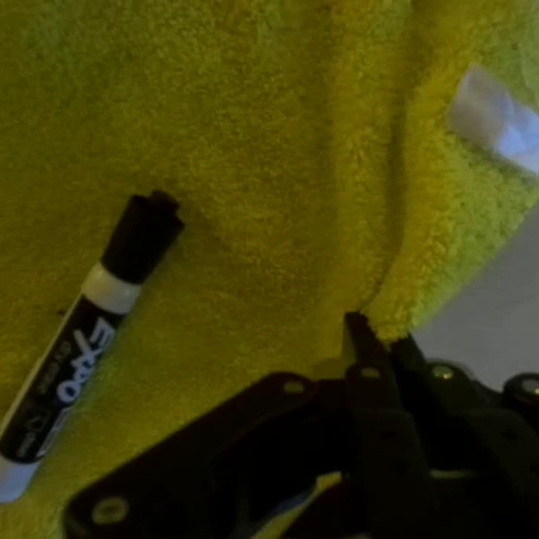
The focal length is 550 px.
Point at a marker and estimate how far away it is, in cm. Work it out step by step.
Position in the image: (70, 359)
Opposite edges: (56, 336), (99, 361)
Span in the image = sqrt((99 - 56)^2 + (361 - 336)^2) = 50 px
Physical span ≈ 1.5 cm
Distance = focal length * physical span / span in the image = 550 * 1.5 / 50 = 16.5 cm
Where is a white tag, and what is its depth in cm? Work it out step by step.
Position in the image: (501, 123)
Opposite edges: (484, 150), (519, 101)
Span in the image = sqrt((519 - 484)^2 + (150 - 101)^2) = 60 px
Physical span ≈ 1.6 cm
Distance = focal length * physical span / span in the image = 550 * 1.6 / 60 = 14.7 cm
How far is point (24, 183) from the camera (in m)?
0.17
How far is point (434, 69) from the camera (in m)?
0.15
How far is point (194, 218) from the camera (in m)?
0.17
